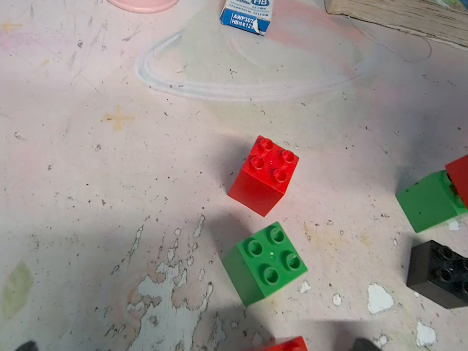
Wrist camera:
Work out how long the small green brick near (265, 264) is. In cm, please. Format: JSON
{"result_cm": 4.5}

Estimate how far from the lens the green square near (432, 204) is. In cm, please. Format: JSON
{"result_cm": 23.1}

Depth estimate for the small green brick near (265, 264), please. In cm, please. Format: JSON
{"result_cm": 18.0}

